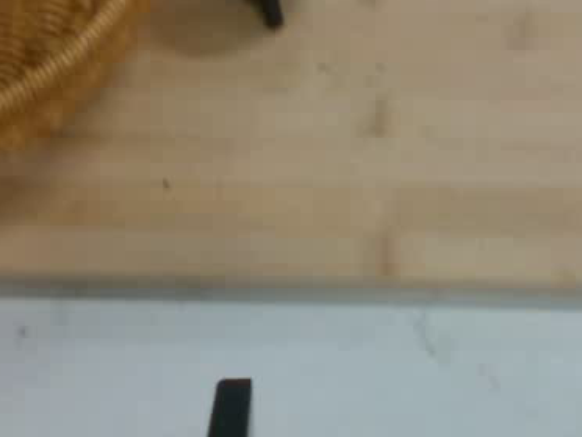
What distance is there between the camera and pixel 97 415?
40.9cm

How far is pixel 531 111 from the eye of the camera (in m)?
0.438

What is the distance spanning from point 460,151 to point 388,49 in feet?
0.200

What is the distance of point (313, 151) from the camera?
434 mm

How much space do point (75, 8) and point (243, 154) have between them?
11.2 cm

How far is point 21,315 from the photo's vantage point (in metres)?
0.424

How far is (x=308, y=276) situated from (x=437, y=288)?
58 mm

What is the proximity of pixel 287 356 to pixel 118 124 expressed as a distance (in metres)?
0.133

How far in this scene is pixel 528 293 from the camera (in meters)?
0.419

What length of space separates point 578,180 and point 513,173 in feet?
0.094

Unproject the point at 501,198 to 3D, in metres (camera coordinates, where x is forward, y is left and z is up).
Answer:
(0.425, -0.095, 0.009)

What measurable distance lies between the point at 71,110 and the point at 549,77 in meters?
0.220

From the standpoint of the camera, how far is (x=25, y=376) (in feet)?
1.364

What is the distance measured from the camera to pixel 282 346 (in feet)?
1.364

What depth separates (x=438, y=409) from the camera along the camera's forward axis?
1.330 feet

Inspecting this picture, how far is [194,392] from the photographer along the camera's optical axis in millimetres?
411

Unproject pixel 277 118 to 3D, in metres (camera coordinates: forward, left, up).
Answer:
(0.440, 0.006, 0.047)

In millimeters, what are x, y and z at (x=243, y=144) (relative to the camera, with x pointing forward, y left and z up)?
(436, 22, 34)
